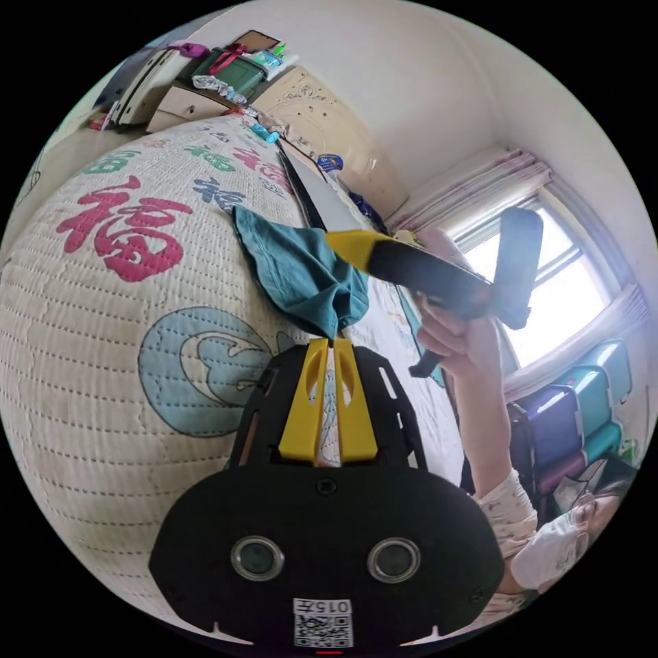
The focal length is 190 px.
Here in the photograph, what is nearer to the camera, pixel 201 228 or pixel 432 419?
pixel 201 228

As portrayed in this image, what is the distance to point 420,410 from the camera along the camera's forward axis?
57.6cm

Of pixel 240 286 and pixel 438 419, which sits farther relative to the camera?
pixel 438 419

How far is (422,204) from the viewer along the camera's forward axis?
318.7 cm

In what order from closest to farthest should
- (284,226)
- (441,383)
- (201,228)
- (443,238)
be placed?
(201,228) → (284,226) → (441,383) → (443,238)

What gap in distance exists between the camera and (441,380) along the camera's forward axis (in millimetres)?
1067

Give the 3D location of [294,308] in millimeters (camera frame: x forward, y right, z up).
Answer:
(296, -57, 42)

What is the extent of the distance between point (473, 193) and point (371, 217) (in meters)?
2.207

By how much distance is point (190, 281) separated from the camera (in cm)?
20.8

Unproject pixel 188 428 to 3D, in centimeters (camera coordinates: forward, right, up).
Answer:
(13.9, -13.3, -8.6)

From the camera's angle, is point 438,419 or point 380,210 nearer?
point 438,419

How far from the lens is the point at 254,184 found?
0.474m

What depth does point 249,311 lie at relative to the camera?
0.268 metres

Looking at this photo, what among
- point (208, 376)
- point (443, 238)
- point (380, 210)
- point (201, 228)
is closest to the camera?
point (208, 376)

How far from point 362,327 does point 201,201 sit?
18.66 inches

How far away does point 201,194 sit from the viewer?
0.933 ft

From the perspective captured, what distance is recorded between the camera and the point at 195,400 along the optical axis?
15.7cm

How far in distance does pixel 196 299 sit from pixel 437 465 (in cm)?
78.0

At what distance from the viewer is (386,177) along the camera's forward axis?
302.4cm

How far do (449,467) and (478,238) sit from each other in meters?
4.276

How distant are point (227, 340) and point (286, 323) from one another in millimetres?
112

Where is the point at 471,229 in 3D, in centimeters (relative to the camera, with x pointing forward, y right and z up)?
(297.8, 287.1, 216.9)

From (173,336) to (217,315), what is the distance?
0.220 feet
